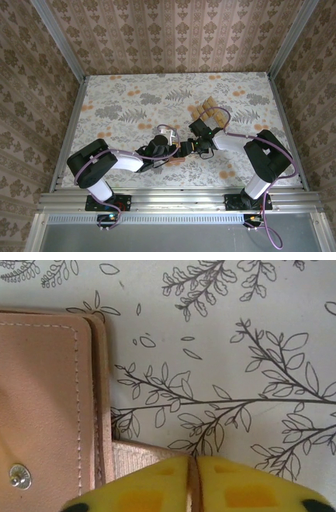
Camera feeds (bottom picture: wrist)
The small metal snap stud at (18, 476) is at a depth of 4 in.
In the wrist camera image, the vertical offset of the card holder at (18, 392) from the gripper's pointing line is 1 in up.
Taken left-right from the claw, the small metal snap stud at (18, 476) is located 2 in to the left.
